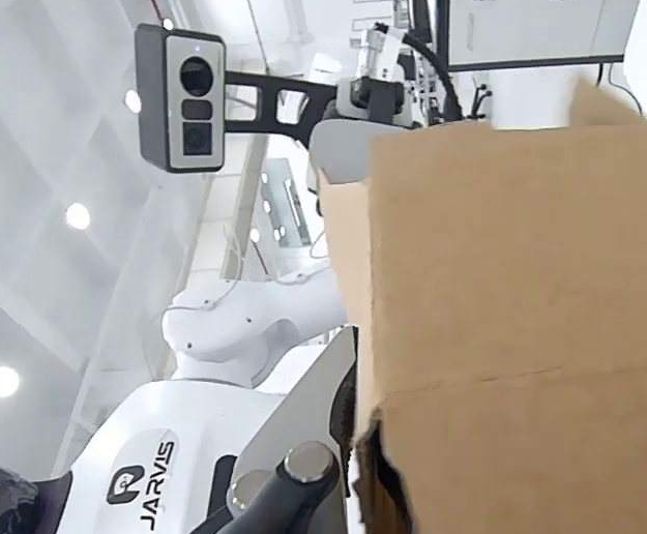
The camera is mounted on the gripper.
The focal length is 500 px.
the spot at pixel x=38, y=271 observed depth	460.9 centimetres
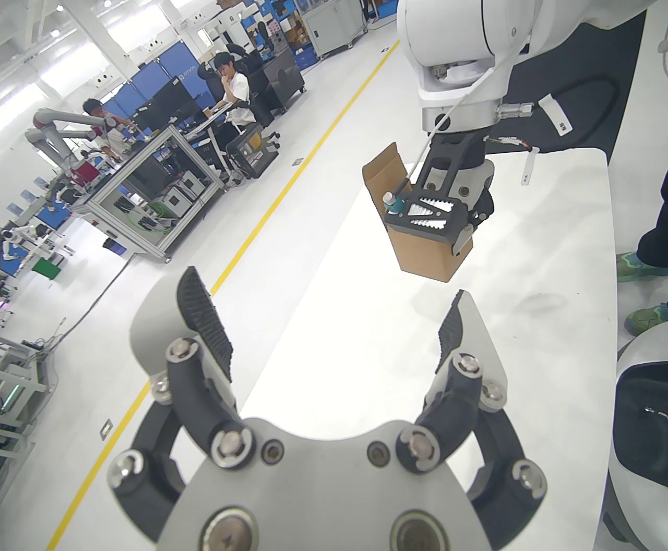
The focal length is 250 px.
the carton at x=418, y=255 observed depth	36.9 centimetres
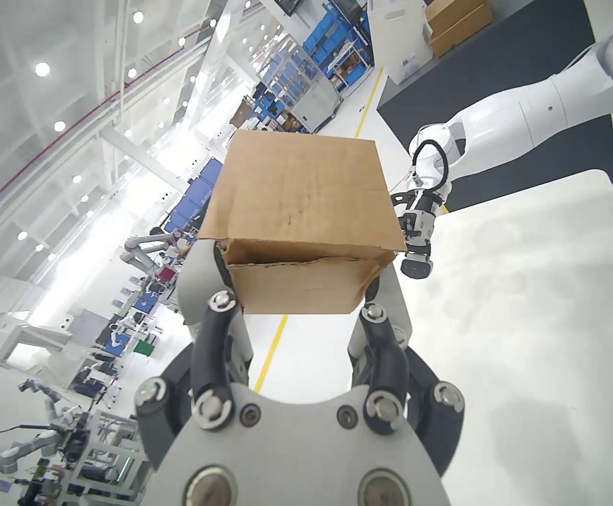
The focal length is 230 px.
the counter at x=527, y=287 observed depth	44.7 centimetres
